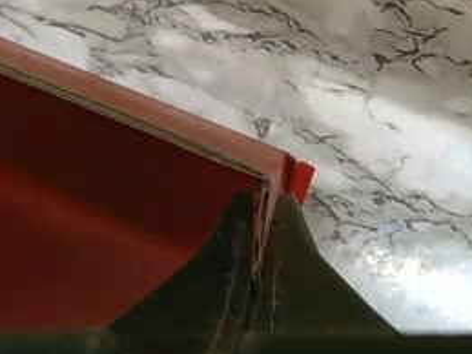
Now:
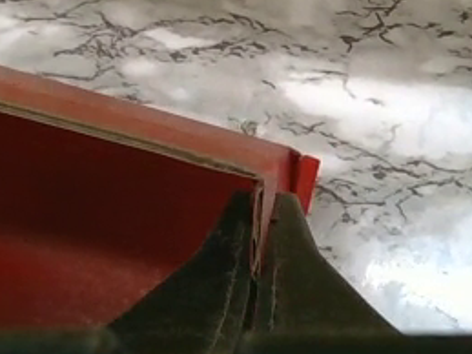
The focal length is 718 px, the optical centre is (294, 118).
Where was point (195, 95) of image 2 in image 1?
[217, 81]
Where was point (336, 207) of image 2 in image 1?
[328, 222]
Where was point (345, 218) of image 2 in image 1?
[335, 235]
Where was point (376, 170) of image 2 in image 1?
[376, 195]
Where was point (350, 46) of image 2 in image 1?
[381, 66]
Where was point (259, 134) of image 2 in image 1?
[270, 133]
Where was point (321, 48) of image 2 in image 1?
[351, 61]
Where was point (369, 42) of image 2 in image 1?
[399, 66]
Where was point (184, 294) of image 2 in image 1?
on the gripper
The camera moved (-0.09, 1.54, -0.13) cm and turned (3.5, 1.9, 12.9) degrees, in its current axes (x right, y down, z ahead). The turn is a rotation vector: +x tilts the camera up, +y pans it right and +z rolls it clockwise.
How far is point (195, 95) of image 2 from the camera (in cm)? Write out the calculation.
Same point in image 1: (217, 81)
Lens distortion: small
With the camera's turn undone = (217, 81) rotated by (-3.5, -1.9, -12.9) degrees = (192, 145)
Shift in y = 145 - 95 = 50 px
Pixels from centre = 145 - 118 = 27 px
Depth = (focal length * move down - pixels from centre * move ahead) / shift = (718 * 1.54 - 27 * (-0.13)) / 50 = (1105.72 - (-3.51)) / 50 = 1109.23 / 50 = 22.2 cm
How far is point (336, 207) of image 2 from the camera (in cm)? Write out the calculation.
Same point in image 1: (328, 222)
Lens distortion: small
With the camera's turn undone = (328, 222) rotated by (-3.5, -1.9, -12.9) degrees = (332, 259)
Shift in y = 259 - 207 = 52 px
Pixels from centre = 259 - 118 = 141 px
Depth = (focal length * move down - pixels from centre * move ahead) / shift = (718 * 1.54 - 141 * (-0.13)) / 52 = (1105.72 - (-18.33)) / 52 = 1124.05 / 52 = 21.6 cm
